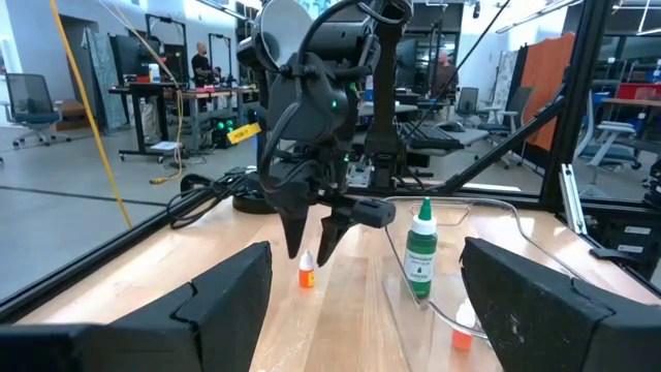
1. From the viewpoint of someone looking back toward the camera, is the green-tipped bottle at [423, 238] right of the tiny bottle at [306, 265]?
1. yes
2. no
2
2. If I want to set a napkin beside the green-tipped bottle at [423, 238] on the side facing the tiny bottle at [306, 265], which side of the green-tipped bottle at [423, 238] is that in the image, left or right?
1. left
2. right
1
